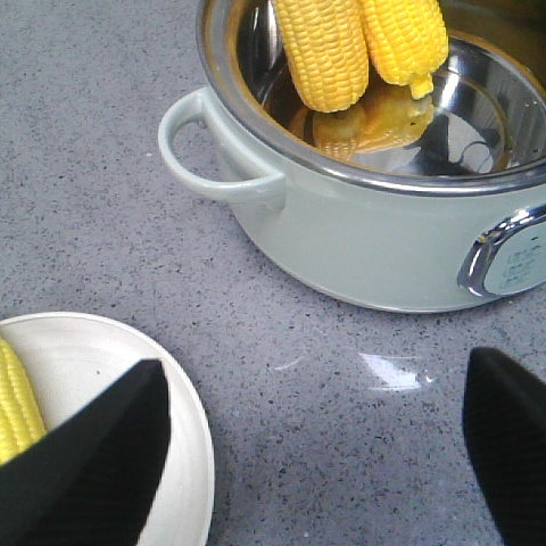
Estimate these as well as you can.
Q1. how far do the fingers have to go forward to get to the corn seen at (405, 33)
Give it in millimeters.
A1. 255

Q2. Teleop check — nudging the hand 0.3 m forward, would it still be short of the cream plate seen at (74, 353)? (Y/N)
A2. N.

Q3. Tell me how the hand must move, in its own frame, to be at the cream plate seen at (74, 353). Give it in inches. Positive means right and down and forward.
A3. (-5.4, +4.2, +7.4)

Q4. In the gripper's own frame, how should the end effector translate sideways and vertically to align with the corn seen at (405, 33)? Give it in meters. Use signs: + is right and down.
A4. (+0.057, -0.068)

